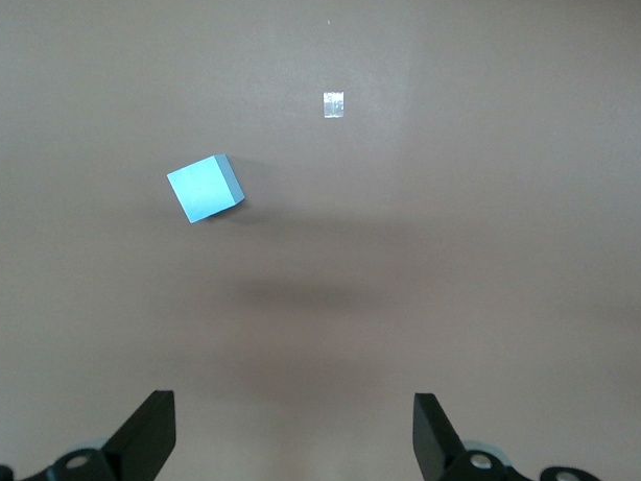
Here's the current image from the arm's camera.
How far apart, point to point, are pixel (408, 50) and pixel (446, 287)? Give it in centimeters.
~31.2 cm

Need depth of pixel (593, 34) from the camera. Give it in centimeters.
~48.7 cm

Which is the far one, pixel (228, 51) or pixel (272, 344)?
pixel (272, 344)

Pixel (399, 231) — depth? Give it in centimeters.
~54.3 cm

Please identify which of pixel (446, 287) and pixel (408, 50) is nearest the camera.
pixel (408, 50)

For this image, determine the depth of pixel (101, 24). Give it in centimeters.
~47.4 cm

